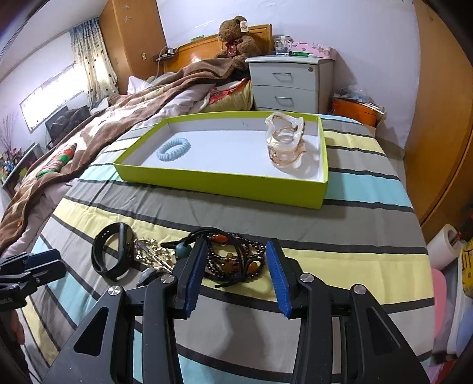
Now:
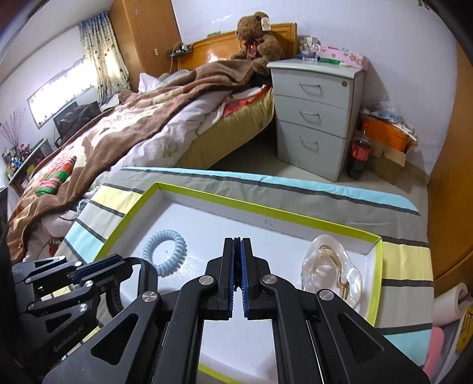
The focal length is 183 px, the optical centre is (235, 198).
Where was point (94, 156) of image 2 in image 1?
[97, 137]
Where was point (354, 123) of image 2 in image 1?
[326, 106]
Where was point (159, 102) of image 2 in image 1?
[151, 98]
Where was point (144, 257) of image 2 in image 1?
[158, 154]
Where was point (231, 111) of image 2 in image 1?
[216, 99]
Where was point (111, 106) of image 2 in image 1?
[101, 109]
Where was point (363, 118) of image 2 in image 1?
[333, 100]
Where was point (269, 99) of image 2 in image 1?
[248, 89]
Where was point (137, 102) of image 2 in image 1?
[128, 101]
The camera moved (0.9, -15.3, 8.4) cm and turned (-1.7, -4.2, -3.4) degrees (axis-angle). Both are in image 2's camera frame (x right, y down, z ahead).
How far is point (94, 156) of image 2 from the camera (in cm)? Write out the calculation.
Same point in image 1: (97, 137)
Lens distortion: too large to triangulate
Depth ≈ 54.7 cm
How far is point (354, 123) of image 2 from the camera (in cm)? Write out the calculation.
Same point in image 1: (326, 106)
Lens distortion: too large to triangulate
Depth ≈ 72.7 cm
